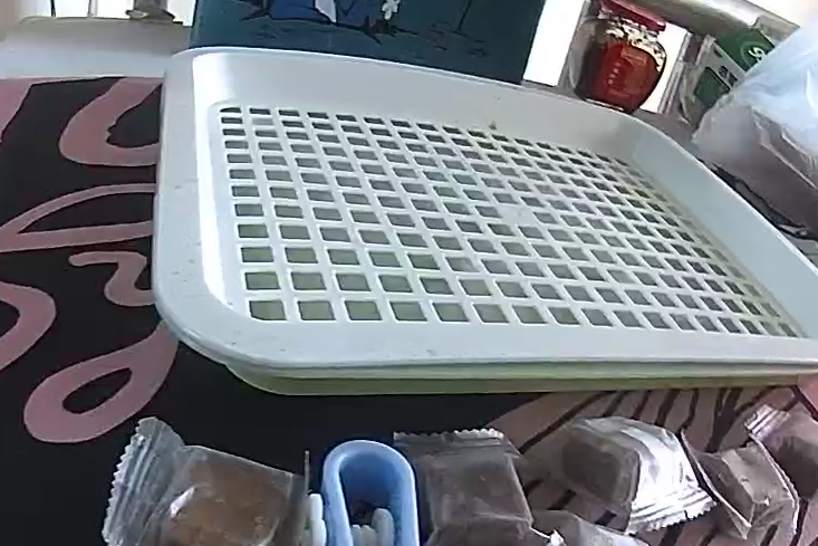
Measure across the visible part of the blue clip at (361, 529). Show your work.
Physical size ≈ 2.6 cm
Edges: (305, 529), (419, 529)
Size in pixels = 419 − 305 = 114 px
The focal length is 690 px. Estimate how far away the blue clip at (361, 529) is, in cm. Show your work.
Depth = focal length × physical size ÷ size in pixels = 690 × 2.6 ÷ 114 = 15.7 cm
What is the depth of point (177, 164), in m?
0.22
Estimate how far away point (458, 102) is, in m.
0.38
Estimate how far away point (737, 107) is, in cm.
48.4
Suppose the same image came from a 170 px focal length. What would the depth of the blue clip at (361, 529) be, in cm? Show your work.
Depth = focal length × physical size ÷ size in pixels = 170 × 2.6 ÷ 114 = 3.9 cm
